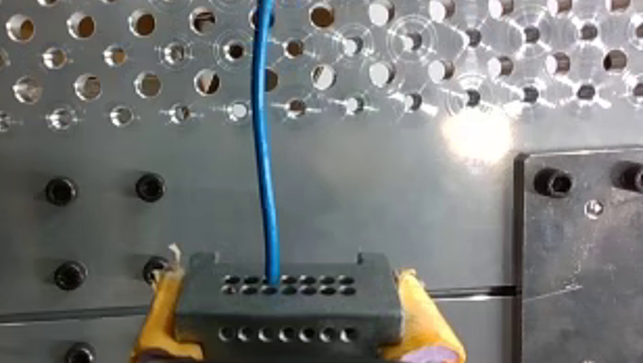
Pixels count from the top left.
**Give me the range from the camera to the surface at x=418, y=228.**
Looks like 9.0 inches.

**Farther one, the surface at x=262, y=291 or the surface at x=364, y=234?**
the surface at x=364, y=234

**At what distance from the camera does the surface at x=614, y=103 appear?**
About 9.0 inches from the camera.

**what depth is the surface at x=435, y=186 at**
The depth is 8.9 inches.

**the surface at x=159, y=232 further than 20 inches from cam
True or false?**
False.

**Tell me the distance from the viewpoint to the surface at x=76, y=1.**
8.1 inches or so.

